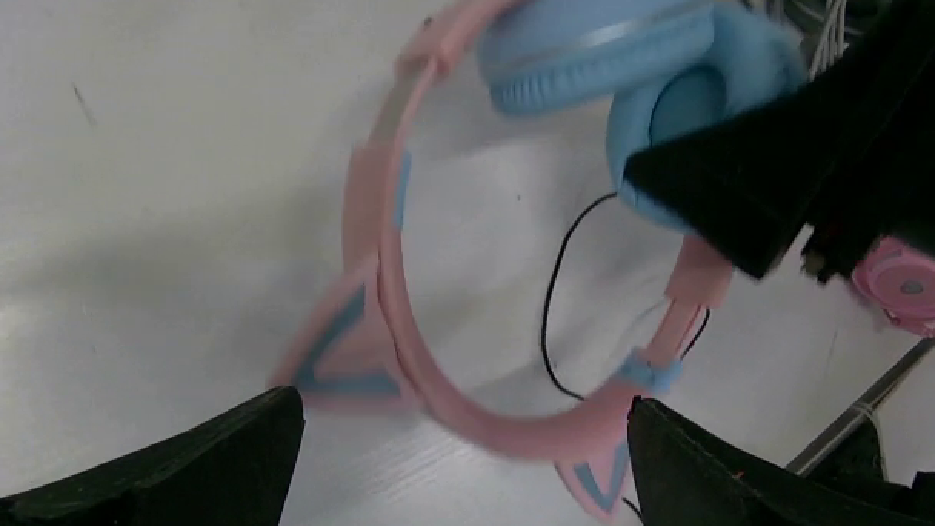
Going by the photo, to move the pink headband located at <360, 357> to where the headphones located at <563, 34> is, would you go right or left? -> Right.
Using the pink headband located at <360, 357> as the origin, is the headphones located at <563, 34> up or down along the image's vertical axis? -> Up.
